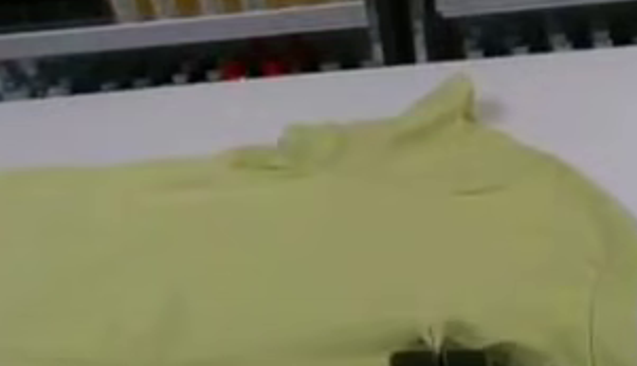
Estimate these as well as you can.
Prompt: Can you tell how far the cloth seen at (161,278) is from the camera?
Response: It's 38.8 cm away.

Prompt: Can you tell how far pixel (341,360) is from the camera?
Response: It's 29.6 cm away.

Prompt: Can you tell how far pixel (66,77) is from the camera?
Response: It's 145.6 cm away.

